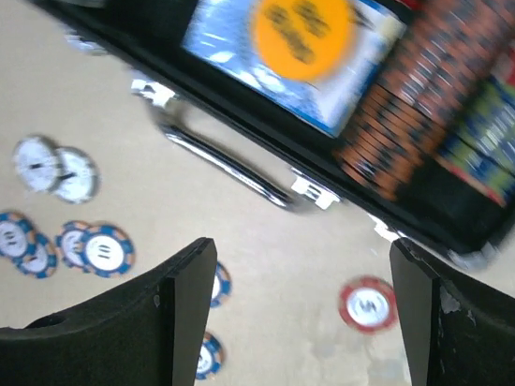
### Question for the scene: gripper goes 0.05 metres ahead in its facing direction — is the yellow button still beyond it? Answer yes or no.
yes

### Along the direction of approach, how far does the red poker chip at (367, 298) lie ahead of the tips in metres?
0.035 metres

### is the red poker chip at (367, 298) left of the jaws
Answer yes or no.
no

